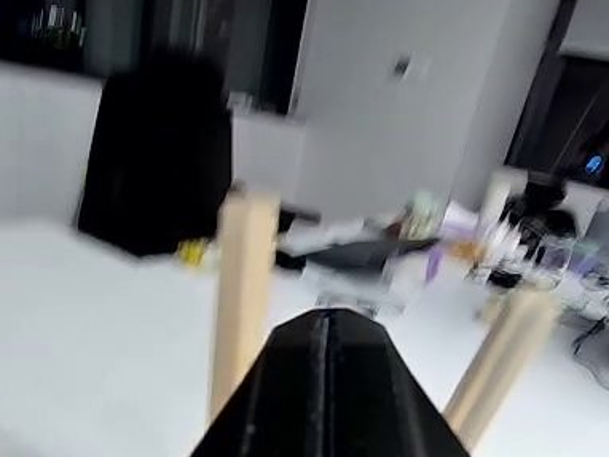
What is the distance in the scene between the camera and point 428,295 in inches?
36.87

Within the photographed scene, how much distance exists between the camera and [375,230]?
4.515 ft

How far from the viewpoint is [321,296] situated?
2.678 feet

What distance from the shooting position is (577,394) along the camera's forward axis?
63.7 centimetres

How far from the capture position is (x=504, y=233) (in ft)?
4.675

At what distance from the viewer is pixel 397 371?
7.2 centimetres

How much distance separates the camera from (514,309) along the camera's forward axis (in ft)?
0.671

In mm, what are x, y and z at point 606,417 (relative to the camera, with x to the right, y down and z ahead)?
(401, 250, 588)

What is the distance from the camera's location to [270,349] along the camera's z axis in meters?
0.079

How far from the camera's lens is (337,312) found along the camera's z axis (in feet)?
0.302
